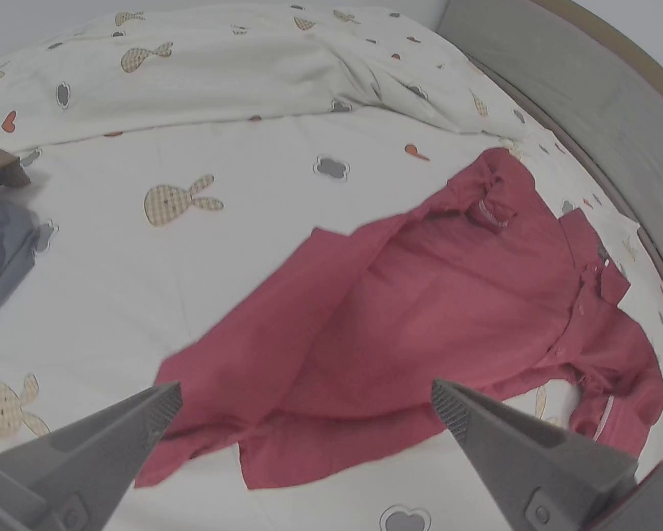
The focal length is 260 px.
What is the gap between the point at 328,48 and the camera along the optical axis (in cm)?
32.8

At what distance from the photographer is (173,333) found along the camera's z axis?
17.7cm

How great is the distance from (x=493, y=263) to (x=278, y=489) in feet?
0.99

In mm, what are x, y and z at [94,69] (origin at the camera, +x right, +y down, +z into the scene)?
(-352, -299, 241)

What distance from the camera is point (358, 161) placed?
1.082ft

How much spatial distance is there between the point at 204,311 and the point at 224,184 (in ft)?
0.47

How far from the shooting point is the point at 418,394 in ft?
0.62

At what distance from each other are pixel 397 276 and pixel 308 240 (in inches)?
3.34

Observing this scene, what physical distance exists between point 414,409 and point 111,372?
0.23 metres

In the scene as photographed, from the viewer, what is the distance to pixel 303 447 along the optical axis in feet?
0.51

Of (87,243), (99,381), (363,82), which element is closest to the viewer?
(99,381)

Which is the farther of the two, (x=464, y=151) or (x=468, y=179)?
(x=464, y=151)

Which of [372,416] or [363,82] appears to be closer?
[372,416]

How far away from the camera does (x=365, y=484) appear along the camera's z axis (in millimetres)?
156

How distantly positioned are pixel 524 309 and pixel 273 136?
1.221ft

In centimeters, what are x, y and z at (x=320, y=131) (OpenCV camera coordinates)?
(-1.3, -18.8, 34.7)

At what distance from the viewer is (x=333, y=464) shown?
0.15 metres

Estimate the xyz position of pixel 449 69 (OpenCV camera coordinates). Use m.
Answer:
(0.270, -0.424, 0.477)

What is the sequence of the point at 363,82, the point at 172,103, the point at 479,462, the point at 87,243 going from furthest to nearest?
the point at 363,82
the point at 172,103
the point at 87,243
the point at 479,462

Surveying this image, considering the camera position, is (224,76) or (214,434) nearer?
(214,434)

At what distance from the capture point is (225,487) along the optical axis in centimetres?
13.6

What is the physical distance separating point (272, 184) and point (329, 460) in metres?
0.26

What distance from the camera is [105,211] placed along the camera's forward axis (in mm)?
212
